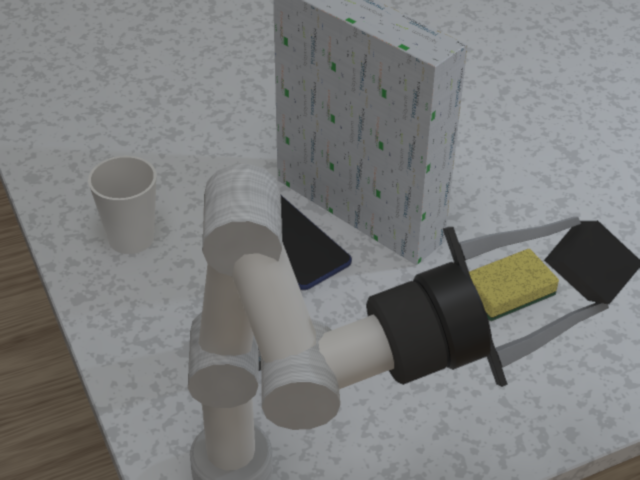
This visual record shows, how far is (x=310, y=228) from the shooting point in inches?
52.97

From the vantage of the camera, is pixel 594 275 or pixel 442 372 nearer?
pixel 594 275

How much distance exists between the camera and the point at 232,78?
5.150ft

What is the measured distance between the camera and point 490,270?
127.4cm

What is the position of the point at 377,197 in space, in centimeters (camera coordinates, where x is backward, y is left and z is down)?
(-129.6, -6.5, -4.8)

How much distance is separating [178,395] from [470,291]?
413 mm

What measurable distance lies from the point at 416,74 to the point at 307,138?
0.717 feet

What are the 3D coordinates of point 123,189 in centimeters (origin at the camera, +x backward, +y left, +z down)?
(-132.8, 22.6, -5.8)

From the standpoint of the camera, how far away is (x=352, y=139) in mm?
1272

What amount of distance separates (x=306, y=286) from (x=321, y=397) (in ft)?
1.38

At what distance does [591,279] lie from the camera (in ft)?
2.98

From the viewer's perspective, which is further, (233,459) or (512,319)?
(512,319)

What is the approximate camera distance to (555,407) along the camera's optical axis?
1170 millimetres

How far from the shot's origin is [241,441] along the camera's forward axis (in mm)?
1046

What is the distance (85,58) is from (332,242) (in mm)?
504

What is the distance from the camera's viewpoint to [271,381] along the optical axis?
34.06 inches

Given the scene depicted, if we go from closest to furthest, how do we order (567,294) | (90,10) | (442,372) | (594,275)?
(594,275)
(442,372)
(567,294)
(90,10)
